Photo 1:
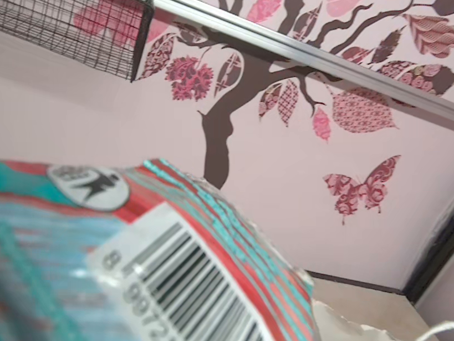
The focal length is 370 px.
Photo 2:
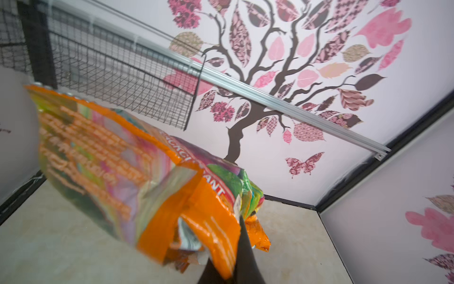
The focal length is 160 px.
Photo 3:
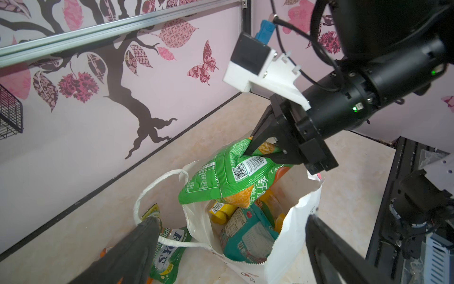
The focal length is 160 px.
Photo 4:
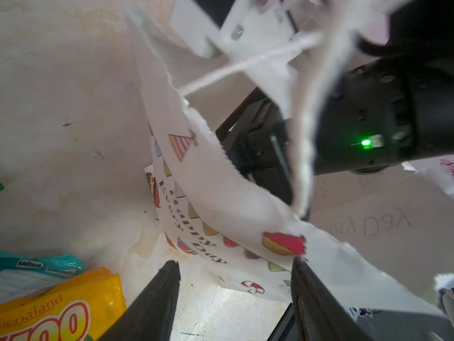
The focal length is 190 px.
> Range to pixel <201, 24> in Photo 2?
about 40 centimetres
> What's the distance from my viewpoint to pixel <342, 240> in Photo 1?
about 92 centimetres
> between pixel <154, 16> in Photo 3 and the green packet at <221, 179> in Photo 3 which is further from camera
pixel <154, 16> in Photo 3
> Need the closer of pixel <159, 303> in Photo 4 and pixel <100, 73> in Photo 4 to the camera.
pixel <159, 303> in Photo 4
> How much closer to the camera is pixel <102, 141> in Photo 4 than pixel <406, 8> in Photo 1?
38 centimetres
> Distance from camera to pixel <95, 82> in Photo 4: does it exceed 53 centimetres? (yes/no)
no
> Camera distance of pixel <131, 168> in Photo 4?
about 30 centimetres
